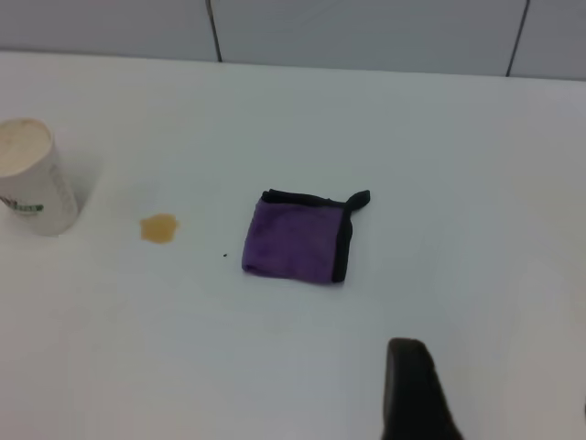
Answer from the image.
Operator: Looking from the camera, should the label 'the stain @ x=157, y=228 is on the right of the cup' be rejected?
Options: yes | no
Robot: no
Operator: From the camera's view, which side of the stain should you push, left or right, to slide it away from the cup?
Options: left | right
Robot: left
